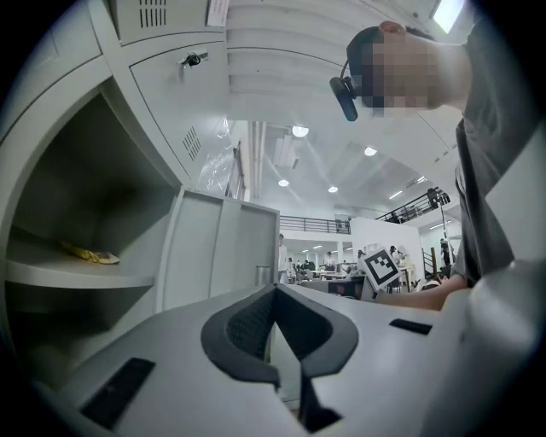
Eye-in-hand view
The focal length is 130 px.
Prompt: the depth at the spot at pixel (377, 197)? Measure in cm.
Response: About 532.5 cm.

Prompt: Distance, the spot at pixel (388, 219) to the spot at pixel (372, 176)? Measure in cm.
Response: Roughly 299.0 cm.

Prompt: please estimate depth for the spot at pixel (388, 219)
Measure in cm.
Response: Somewhere near 550.3 cm.

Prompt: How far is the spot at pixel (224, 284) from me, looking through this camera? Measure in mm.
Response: Looks like 259 mm.

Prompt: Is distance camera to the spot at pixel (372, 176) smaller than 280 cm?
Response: no

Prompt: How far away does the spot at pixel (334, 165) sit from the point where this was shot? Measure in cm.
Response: Close to 435.4 cm.

